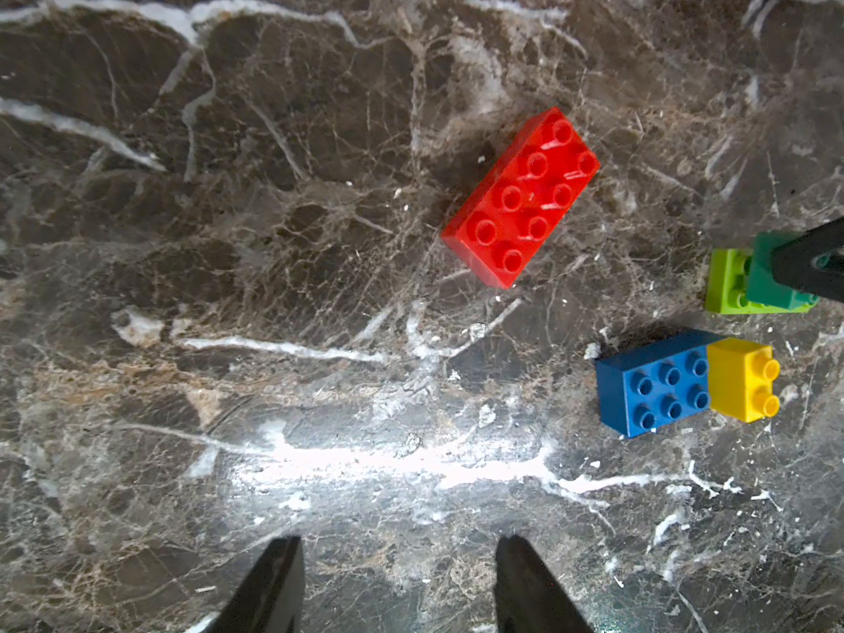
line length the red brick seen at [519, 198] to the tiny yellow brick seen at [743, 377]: 13.2 cm.
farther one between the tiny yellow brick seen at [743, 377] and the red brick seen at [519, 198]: The tiny yellow brick.
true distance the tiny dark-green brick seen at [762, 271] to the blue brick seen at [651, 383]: 7.4 cm.
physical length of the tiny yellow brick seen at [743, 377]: 3.5 cm.
